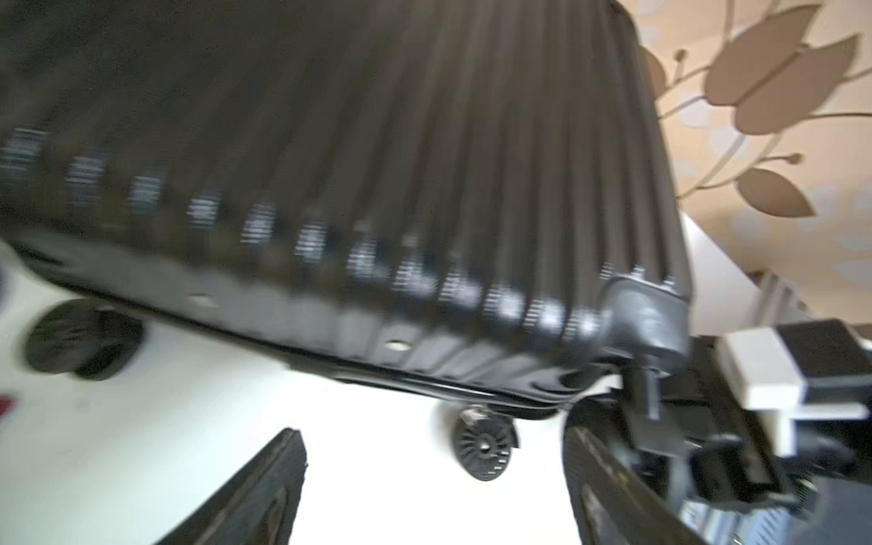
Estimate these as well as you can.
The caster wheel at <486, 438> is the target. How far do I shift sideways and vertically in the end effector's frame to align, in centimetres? 4.8 cm right / 17.1 cm down
